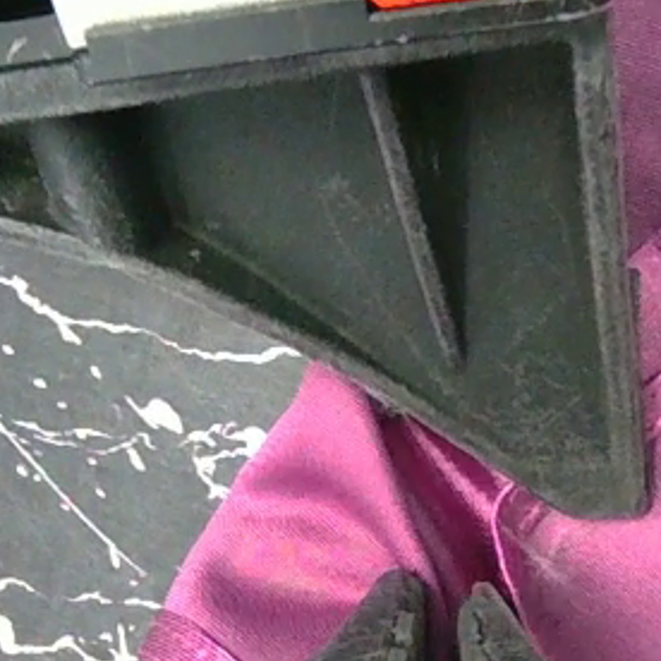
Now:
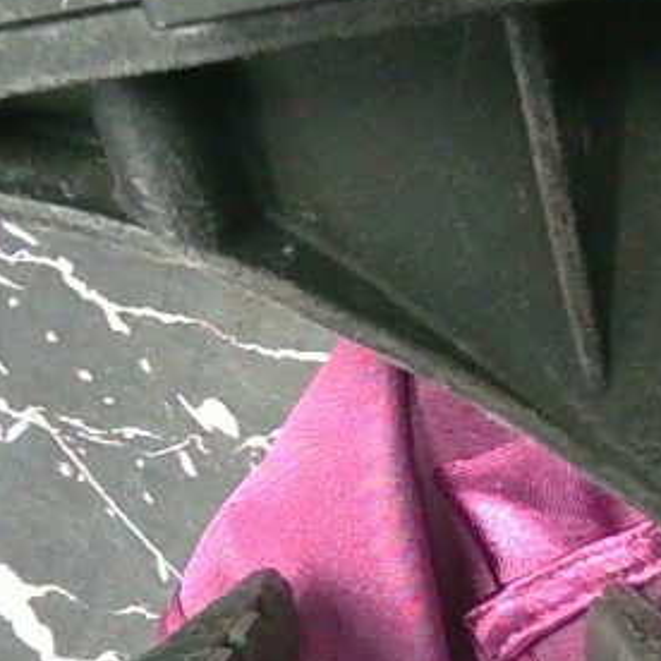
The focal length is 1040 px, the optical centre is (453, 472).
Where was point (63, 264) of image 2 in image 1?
[18, 283]
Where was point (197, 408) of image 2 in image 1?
[144, 408]
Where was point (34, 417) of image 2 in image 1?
out of view
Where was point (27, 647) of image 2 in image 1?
out of view
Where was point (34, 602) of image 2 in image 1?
out of view
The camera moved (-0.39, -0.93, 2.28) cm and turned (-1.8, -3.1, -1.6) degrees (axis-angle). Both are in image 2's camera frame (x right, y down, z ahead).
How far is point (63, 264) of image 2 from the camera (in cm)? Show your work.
Same point in image 1: (18, 283)
Lens distortion: small
With the camera's turn undone = (18, 283) rotated by (1.8, 3.1, 1.6) degrees = (86, 242)
Disparity in x = 86 - 63 = 23 px
Pixels from centre = 86 - 453 = -367 px
Depth = (focal length * move right - pixels from centre * move ahead) / disparity = (1040 * (-0.39) - (-367) * 2.28) / 23 = (-405.6 - (-836.76)) / 23 = 431.16 / 23 = 18.7 cm
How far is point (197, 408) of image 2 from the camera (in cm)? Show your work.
Same point in image 1: (144, 408)
Lens distortion: small
With the camera's turn undone = (144, 408) rotated by (1.8, 3.1, 1.6) degrees = (206, 369)
Disparity in y = 369 - 408 = -39 px
Pixels from centre = 369 - 472 = -103 px
Depth = (focal length * move down - pixels from centre * move ahead) / disparity = (1040 * (-0.93) - (-103) * 2.28) / (-39) = (-967.2 - (-234.84)) / (-39) = -732.36 / (-39) = 18.8 cm
